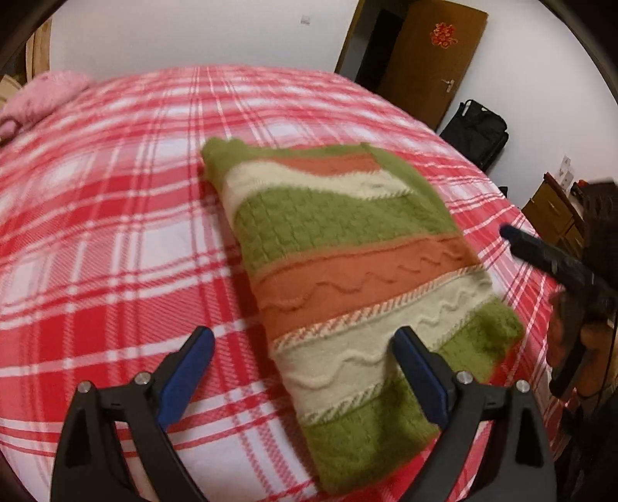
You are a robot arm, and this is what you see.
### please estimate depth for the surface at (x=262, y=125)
approximately 12.7 inches

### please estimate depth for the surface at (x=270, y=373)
approximately 5.0 inches

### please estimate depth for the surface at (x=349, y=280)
approximately 4.6 inches

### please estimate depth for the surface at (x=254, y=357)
approximately 5.2 inches

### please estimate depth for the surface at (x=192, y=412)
approximately 4.0 inches

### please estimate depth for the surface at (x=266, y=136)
approximately 11.8 inches

